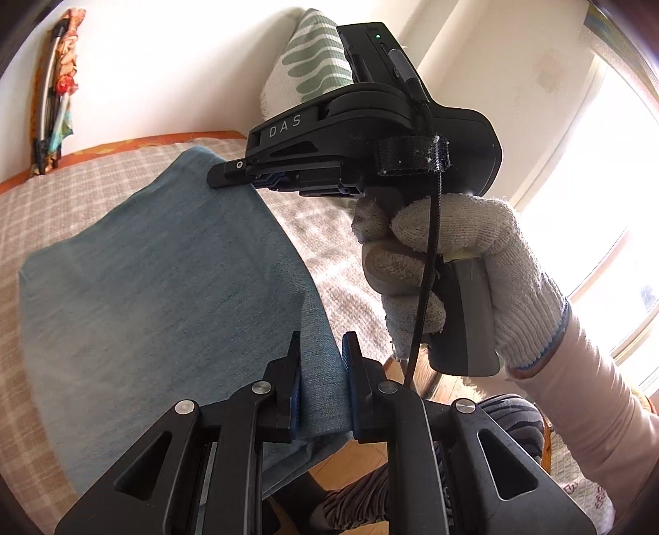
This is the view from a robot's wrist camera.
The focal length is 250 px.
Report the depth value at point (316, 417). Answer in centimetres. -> ~7.7 centimetres
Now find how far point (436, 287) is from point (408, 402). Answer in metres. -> ~0.066 metres
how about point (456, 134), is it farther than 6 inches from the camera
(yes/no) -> No
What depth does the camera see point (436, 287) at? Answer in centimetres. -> ~11.7 centimetres
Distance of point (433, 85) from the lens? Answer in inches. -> ~32.8 inches
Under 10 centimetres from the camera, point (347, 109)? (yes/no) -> Yes
